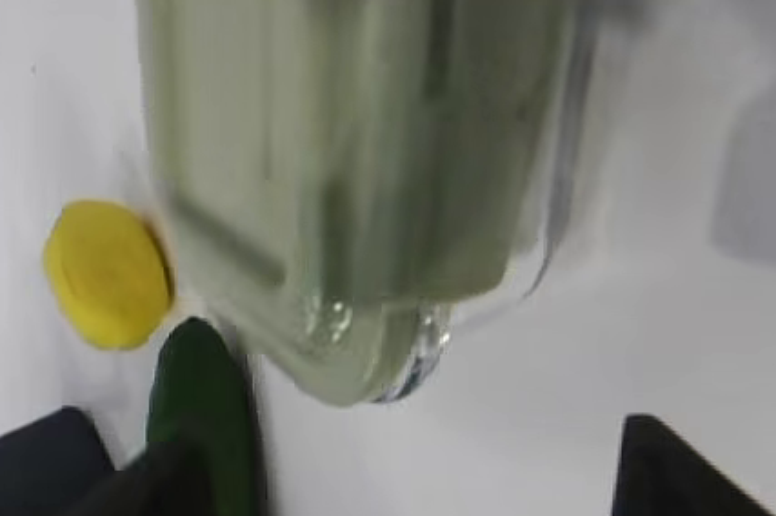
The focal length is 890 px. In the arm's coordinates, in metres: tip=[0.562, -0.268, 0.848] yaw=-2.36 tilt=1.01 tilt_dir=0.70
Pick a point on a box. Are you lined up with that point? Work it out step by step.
Box: at (358, 128)
Going straight down, the gripper lands at: (741, 360)
Offset right in the image ~ -0.031 m
Offset up in the image ~ 0.042 m
Image right, in the arm's axes = (cos(yaw), sin(yaw)) = (cos(-2.36), sin(-2.36)) = (-0.710, -0.704)
Image up, in the arm's axes = (-sin(yaw), cos(yaw)) = (0.704, -0.710)
Move = offset right * image right + offset up * image up = -0.031 * (-0.710, -0.704) + 0.042 * (0.704, -0.710) = (0.052, -0.008) m
Goal = tip + move = (0.562, -0.268) + (0.052, -0.008) = (0.614, -0.276) m
Length of the move = sqrt(0.052**2 + (-0.008)**2) = 0.053 m
Lined up (within 0.02 m)? 0.053 >= 0.02, so no
